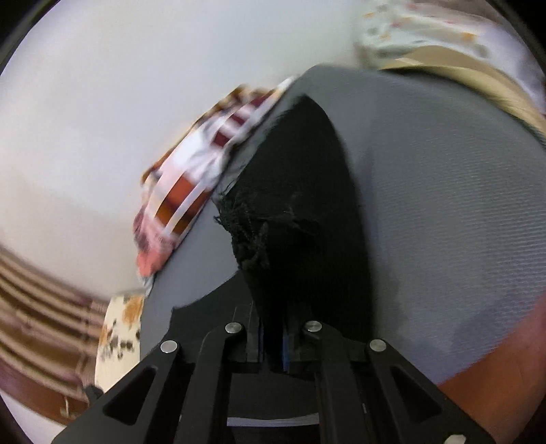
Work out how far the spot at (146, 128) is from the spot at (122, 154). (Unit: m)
0.126
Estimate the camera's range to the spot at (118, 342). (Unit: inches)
28.1
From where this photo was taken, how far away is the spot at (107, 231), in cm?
70.7
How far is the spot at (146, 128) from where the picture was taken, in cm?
49.7
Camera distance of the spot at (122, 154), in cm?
52.5
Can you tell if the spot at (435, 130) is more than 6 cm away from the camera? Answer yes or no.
Yes
